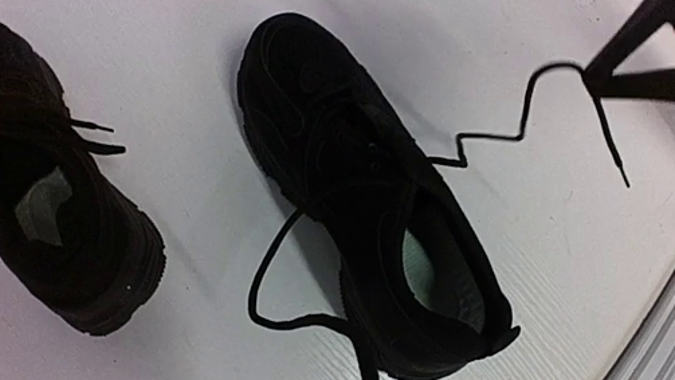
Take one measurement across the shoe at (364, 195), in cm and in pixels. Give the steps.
Actual size ≈ 7.7 cm
Edge pixels: (320, 222), (428, 159)
Size in pixels = √((428 - 320)² + (222 - 159)²) = 125 px
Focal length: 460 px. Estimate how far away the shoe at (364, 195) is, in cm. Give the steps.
Distance = focal length · actual size / size in pixels = 460 · 7.7 / 125 = 28.3 cm
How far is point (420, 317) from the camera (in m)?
0.24
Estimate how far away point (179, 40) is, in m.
0.33
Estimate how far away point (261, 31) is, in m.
0.29
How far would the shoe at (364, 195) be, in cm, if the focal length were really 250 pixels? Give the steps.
Distance = focal length · actual size / size in pixels = 250 · 7.7 / 125 = 15.4 cm
